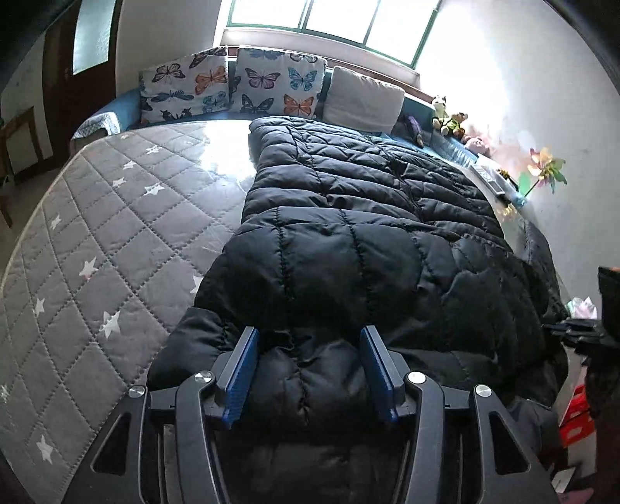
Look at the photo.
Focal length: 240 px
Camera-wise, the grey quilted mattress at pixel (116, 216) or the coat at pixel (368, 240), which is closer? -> coat
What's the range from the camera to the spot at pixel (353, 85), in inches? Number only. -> 52
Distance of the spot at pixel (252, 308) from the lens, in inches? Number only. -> 5
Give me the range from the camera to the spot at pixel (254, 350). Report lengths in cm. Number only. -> 10
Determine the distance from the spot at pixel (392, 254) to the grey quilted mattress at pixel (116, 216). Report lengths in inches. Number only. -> 10
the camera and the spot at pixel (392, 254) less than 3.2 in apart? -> no
